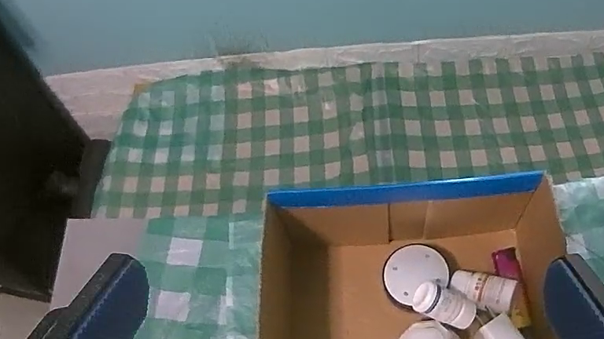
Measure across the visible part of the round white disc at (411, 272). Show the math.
Physical span ≈ 5.8 cm
Endpoints: (386, 290), (441, 253)
Span in pixels = √((441 - 386)² + (290 - 253)²) = 66 px
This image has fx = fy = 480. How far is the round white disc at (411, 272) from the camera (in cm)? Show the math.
Depth = focal length × physical span / span in pixels = 480 × 5.8 / 66 = 42.2 cm
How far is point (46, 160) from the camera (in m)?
1.048
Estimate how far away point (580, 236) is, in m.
0.428
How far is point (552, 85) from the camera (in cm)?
95.1
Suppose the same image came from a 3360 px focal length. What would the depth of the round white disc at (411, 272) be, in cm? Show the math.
Depth = focal length × physical span / span in pixels = 3360 × 5.8 / 66 = 295.3 cm
